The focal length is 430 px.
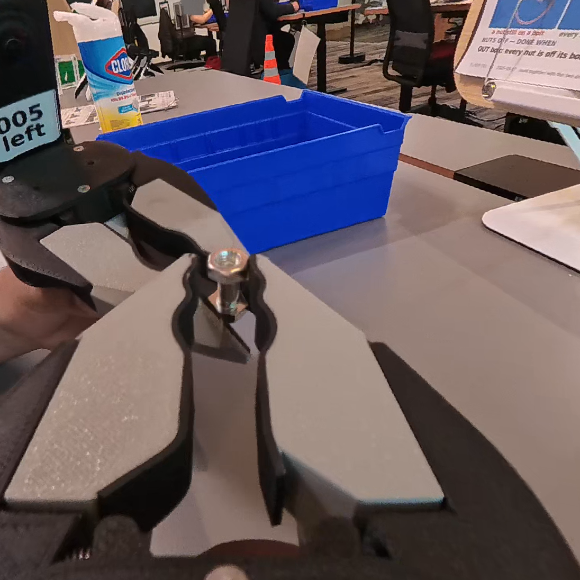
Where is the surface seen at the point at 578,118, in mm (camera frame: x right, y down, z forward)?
(185, -114, 322)

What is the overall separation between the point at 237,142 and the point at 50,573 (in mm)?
563

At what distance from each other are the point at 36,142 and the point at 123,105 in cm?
65.2

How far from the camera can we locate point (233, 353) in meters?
0.149

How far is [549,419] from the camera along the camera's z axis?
263 millimetres

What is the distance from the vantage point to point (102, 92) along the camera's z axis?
2.440 ft

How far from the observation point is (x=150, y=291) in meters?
0.107

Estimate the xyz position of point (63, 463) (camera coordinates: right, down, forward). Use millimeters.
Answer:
(-37, 28, 62)

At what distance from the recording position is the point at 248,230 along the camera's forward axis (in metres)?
0.410

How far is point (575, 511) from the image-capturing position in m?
0.219

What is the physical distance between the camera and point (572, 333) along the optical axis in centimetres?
32.1

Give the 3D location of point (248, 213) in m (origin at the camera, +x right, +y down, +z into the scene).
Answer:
(-0.045, -0.071, 0.397)

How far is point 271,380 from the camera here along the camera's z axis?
8.4cm

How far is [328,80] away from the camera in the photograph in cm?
508.3
